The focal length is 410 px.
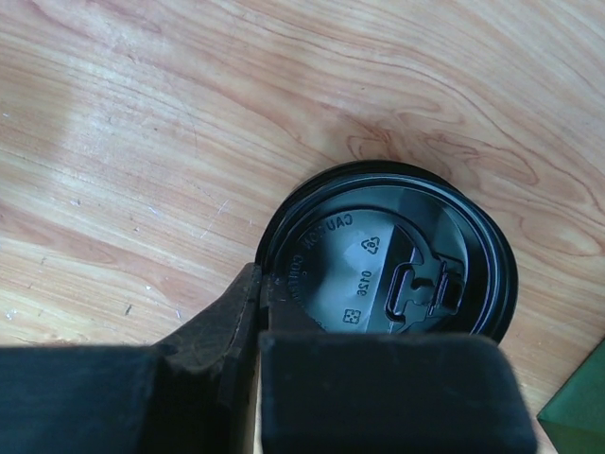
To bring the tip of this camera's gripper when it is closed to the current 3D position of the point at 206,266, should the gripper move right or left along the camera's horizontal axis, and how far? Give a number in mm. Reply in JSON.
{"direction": "left", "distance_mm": 29}

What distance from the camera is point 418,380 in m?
0.033

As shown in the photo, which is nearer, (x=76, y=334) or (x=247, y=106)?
(x=247, y=106)

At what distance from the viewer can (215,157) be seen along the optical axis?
161 mm

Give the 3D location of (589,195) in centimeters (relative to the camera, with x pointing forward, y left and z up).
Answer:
(17.9, -12.2, 1.4)

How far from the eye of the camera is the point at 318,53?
14.6 cm

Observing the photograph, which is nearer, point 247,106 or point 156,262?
point 247,106

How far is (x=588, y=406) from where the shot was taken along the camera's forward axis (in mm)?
218

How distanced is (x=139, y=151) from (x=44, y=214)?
2.05 inches

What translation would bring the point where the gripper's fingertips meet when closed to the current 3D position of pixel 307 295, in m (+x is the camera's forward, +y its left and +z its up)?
(0.005, -0.017, -0.009)

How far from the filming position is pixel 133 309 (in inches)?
7.54

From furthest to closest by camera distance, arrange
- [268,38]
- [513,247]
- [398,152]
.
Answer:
[513,247], [398,152], [268,38]

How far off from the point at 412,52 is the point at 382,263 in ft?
0.254

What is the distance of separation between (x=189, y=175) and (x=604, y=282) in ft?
0.656

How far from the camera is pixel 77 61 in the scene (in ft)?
0.462

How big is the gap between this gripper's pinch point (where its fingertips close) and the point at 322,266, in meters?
0.023

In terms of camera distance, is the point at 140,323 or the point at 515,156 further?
the point at 140,323

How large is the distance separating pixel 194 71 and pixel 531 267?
0.172 meters

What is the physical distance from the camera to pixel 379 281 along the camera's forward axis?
15.4 centimetres

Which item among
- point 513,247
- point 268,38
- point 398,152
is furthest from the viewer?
point 513,247

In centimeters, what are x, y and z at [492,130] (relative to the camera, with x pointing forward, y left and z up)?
(16.3, -7.4, 3.8)

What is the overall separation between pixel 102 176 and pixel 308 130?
0.086 meters

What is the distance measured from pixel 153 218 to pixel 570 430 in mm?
241

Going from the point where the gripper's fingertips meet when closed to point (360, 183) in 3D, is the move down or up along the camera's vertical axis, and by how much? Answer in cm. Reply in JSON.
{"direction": "up", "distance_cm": 3.3}

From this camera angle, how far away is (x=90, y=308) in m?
0.189

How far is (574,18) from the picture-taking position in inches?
5.79

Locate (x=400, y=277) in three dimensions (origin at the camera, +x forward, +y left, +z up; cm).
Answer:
(15.4, -3.6, -1.9)
